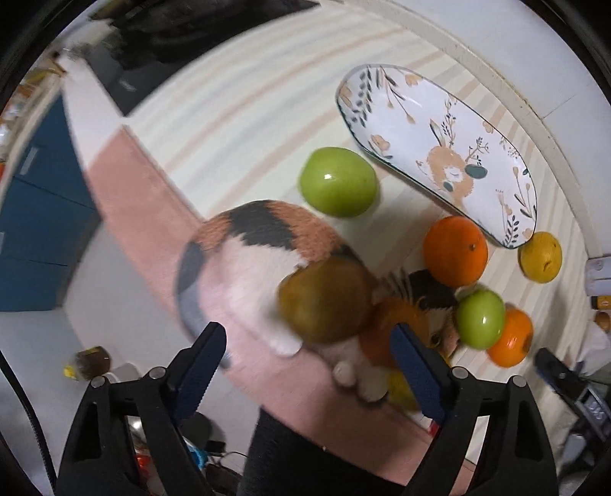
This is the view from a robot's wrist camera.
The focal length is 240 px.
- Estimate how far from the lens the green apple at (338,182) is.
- 6.1 inches
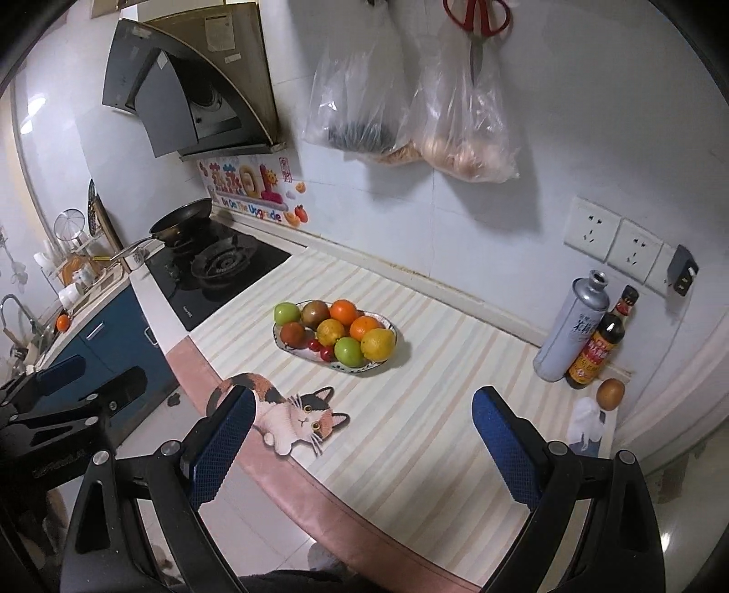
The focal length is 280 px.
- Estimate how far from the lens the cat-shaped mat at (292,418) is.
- 19.4 inches
